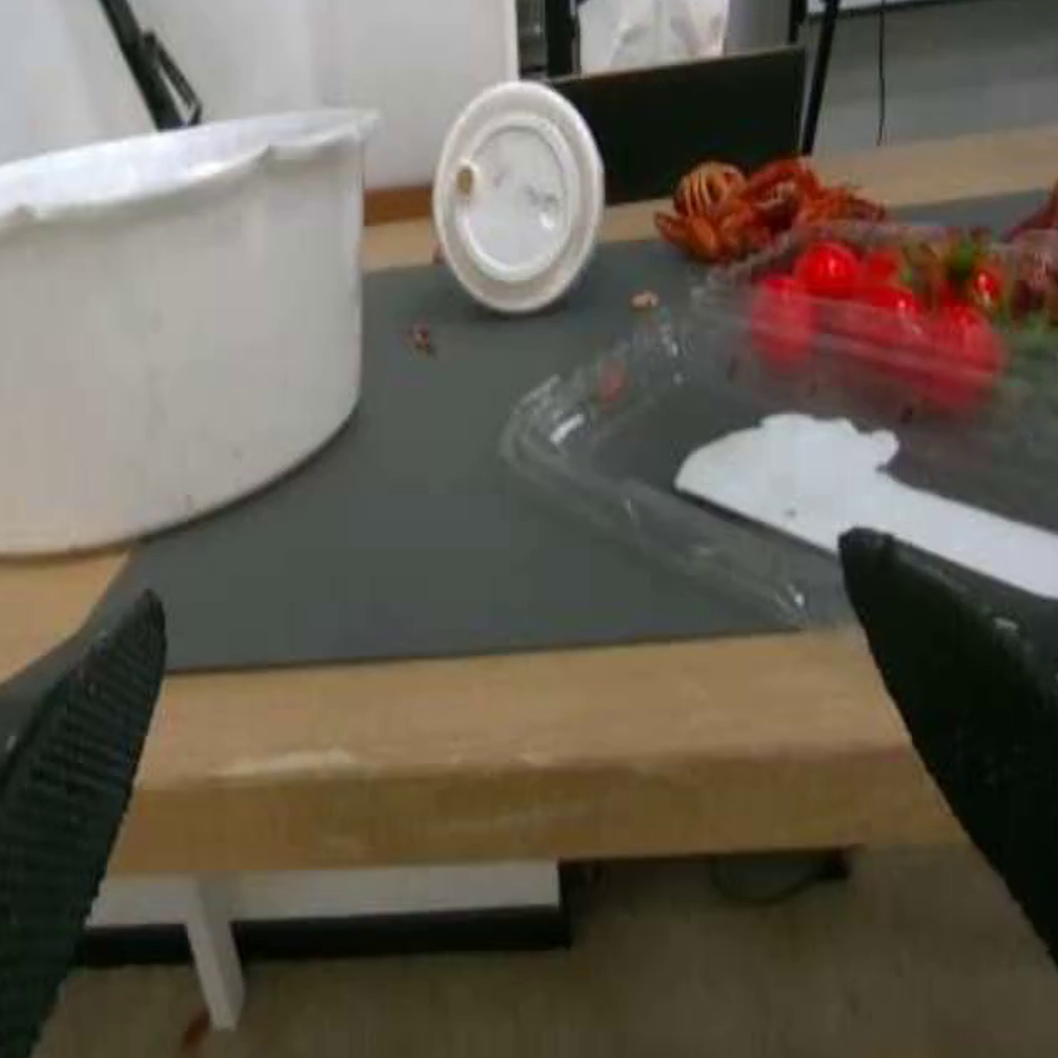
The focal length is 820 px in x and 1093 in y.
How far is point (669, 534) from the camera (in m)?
0.23
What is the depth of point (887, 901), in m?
1.22
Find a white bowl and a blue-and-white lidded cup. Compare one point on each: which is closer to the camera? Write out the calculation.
White bowl: pixel (93, 324), depth ≈ 24.5 cm
Blue-and-white lidded cup: pixel (518, 198), depth ≈ 41.6 cm
Comparison: 24.5 < 41.6
Closer to the camera: white bowl
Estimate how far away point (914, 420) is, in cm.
26.2
